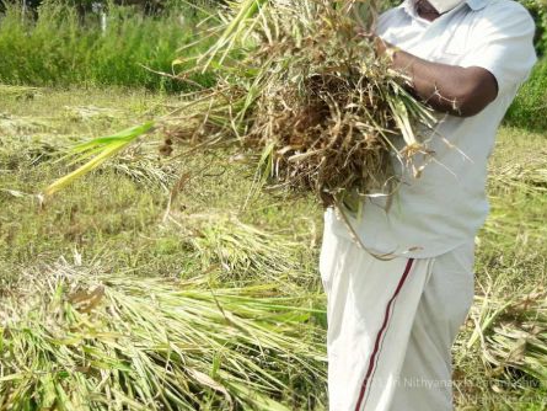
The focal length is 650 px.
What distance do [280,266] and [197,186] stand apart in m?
1.34

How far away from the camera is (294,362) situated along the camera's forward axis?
2348mm

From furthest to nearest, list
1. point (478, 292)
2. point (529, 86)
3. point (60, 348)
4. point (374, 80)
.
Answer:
point (529, 86)
point (478, 292)
point (60, 348)
point (374, 80)

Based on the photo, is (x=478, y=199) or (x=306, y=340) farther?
(x=306, y=340)

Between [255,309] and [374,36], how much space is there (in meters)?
1.29

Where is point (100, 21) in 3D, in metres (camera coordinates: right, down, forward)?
(-2.60, -2.76, 9.67)

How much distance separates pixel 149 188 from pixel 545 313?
2.68 meters

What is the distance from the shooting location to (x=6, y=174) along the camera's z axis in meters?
4.37

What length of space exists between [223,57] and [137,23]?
8413mm

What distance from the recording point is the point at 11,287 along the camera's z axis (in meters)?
2.67

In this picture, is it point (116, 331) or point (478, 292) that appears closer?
point (116, 331)

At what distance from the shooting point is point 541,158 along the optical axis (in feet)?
17.2

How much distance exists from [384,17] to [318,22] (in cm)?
30

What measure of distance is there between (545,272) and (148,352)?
2.03m

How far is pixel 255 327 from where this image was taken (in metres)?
2.39

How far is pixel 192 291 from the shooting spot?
2.57m

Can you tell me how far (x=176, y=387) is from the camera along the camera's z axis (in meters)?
2.19

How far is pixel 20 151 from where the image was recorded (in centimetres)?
471

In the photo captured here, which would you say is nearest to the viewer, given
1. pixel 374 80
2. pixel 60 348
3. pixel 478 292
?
pixel 374 80

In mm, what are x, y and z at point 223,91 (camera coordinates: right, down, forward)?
(-127, -286, 1628)

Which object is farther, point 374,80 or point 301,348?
point 301,348

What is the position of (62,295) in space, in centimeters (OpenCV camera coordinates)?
(-80, 34, 244)

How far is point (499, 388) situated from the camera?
2326 mm
